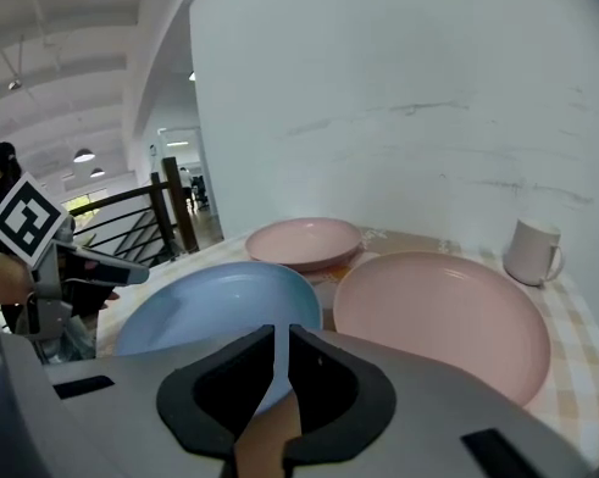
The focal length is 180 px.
1. Which is the closer of the two, point (422, 148) or point (306, 92)?
point (422, 148)
2. Judge whether point (381, 223) lies more than 90 cm away from the camera. Return a boolean.
false
3. Estimate depth: point (132, 155). Round it.
308 cm
4. For this image, is the camera closer to point (421, 116) or not, when compared with point (186, 144)? Return a boolean.
true
5. is point (427, 131) further away than 20 cm from cam
Return a boolean.
true
